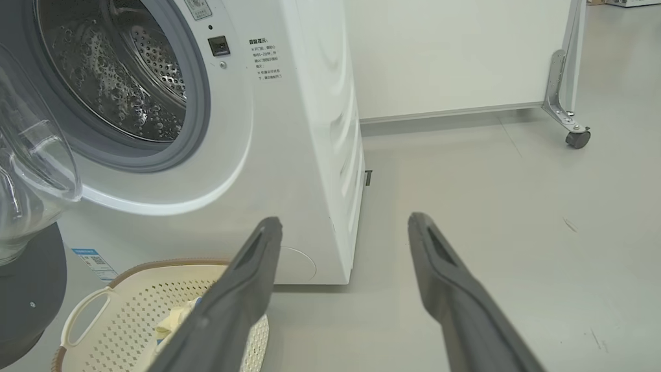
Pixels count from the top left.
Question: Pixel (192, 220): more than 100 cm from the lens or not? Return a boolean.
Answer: False

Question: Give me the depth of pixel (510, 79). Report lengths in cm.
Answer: 96.1 cm

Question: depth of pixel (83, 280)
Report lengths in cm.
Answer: 81.9 cm

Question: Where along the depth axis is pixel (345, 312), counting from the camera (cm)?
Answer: 60.3 cm

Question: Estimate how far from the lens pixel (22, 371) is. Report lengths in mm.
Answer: 631 mm

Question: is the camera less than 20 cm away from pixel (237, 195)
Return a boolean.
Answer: False

